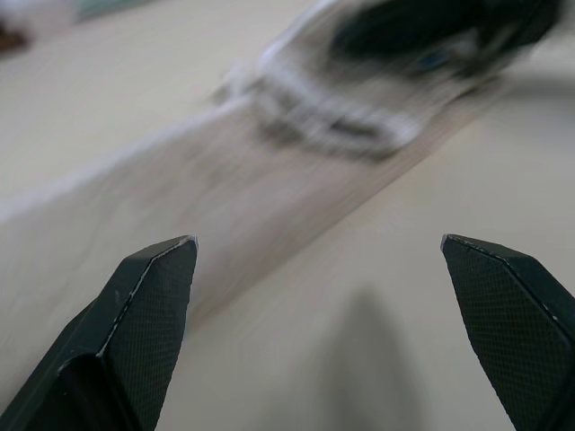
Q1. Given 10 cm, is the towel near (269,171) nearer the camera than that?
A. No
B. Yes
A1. A

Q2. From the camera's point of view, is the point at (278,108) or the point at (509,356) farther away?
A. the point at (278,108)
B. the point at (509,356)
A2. A

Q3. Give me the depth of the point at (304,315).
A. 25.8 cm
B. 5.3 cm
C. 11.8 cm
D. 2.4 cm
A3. C

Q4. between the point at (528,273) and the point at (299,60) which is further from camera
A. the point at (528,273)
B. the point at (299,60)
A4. B

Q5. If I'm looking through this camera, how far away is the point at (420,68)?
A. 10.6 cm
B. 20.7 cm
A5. B

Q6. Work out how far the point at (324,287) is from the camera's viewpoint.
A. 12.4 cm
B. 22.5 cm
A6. A

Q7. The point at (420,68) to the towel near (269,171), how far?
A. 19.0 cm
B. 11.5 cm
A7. B

